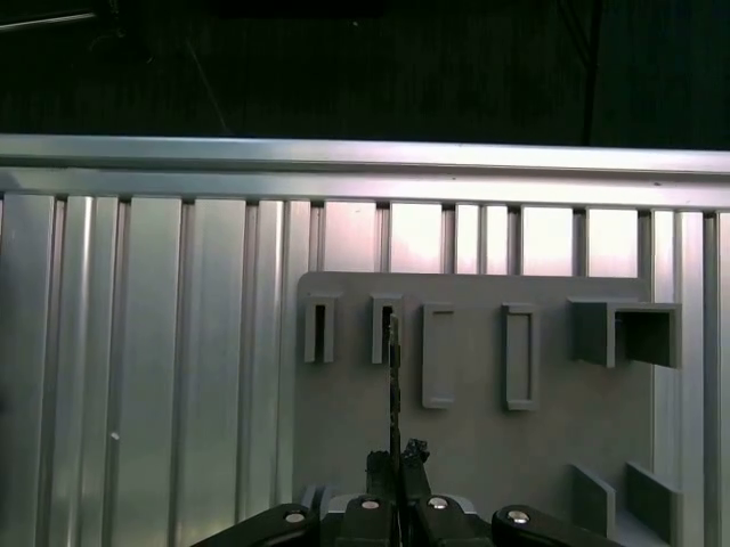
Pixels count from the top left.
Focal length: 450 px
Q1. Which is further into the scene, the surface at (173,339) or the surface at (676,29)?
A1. surface at (676,29)

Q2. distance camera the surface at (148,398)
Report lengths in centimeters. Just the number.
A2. 27

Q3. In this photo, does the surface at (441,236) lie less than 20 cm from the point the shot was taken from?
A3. nope

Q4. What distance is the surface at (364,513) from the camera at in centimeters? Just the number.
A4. 11

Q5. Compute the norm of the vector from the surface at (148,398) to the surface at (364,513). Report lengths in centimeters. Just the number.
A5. 20

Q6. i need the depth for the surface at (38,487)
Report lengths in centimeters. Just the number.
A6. 27

